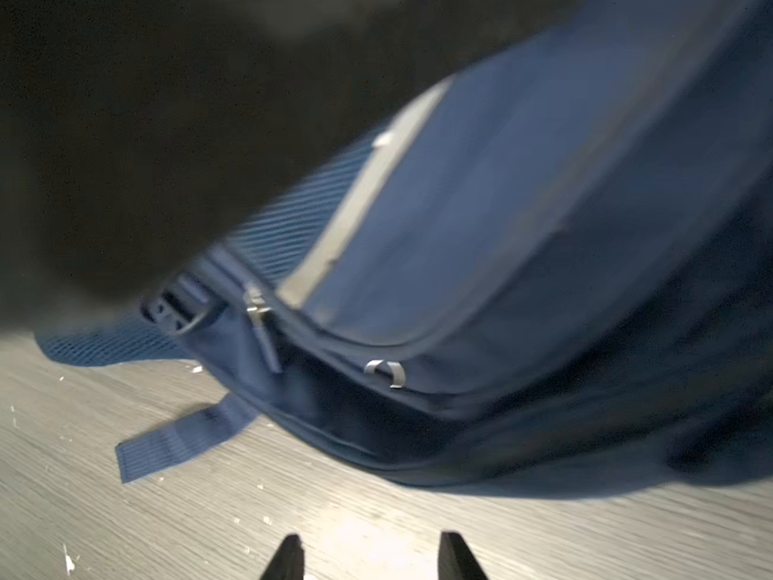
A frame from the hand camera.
Q: What sign is the backpack at [621, 164]'s horizontal offset from centre if rightward counts as positive, positive or negative?
A: positive
Q: Ignoring the half of the frame that the dark strap at [179, 441] is missing from, which half remains to look at, left or right?
A: left
